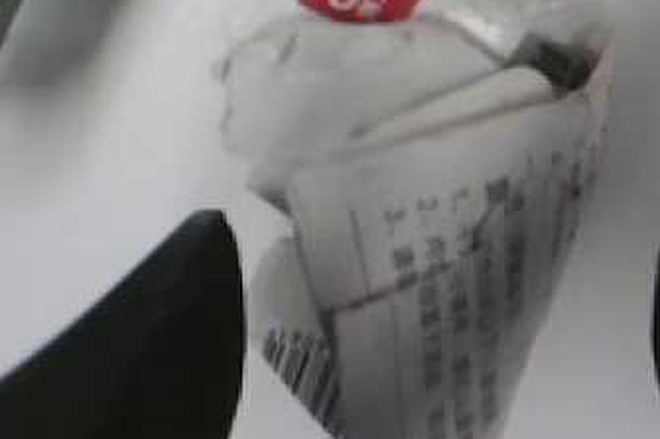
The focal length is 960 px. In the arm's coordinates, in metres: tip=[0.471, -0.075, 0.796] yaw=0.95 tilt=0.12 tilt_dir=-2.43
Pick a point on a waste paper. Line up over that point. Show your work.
Waste paper: pixel (418, 215)
Spot straight below the gripper: (452, 282)
Gap right in the picture ≈ -0.003 m
Gap up in the picture ≈ 0.014 m
Picture right, in the arm's axes = (cos(yaw), sin(yaw)) = (cos(0.95), sin(0.95)) = (0.582, 0.813)
Picture up, in the arm's axes = (-sin(yaw), cos(yaw)) = (-0.813, 0.582)
Move = gap right × picture right + gap up × picture up = -0.003 × (0.582, 0.813) + 0.014 × (-0.813, 0.582) = (-0.013, 0.006) m
Target = tip + move = (0.471, -0.075) + (-0.013, 0.006) = (0.458, -0.069) m
Length of the move = √((-0.013)² + 0.006²) = 0.014 m
Lined up before moving (within 0.02 m)? 0.014 < 0.02, so yes
